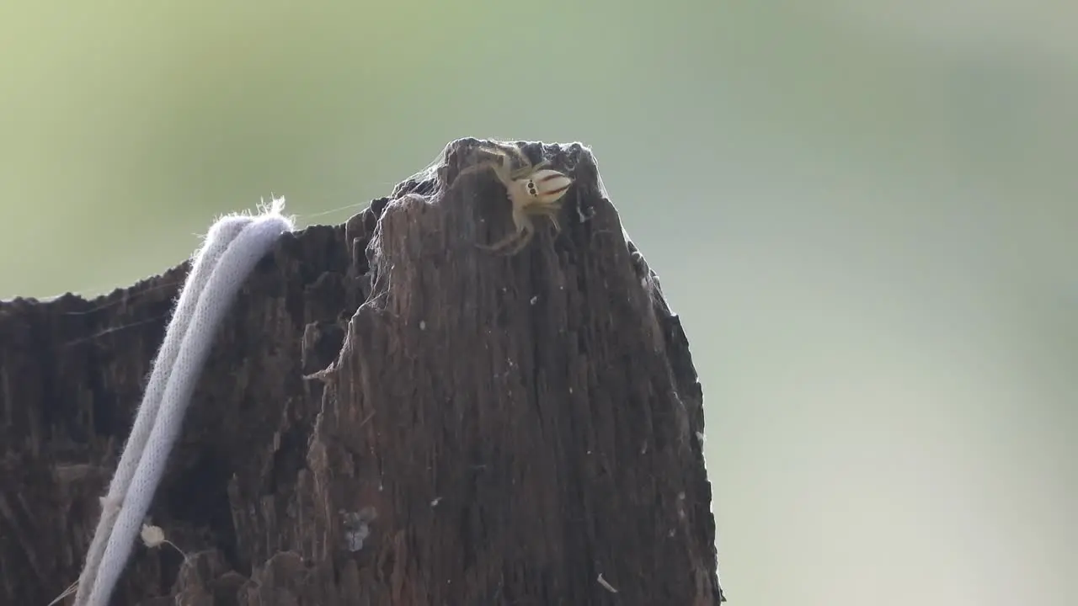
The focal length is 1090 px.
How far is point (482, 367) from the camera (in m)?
0.127
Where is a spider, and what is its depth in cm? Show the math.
Location: (523, 192)
Edges: (508, 145), (534, 234)
Apparent span = √((534 - 508)² + (234 - 145)²) = 93 px
Physical span ≈ 1.1 cm
Depth = focal length × physical span / apparent span = 1090 × 1.1 / 93 = 12.9 cm
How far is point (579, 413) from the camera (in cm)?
12.9
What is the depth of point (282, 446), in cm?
13.2
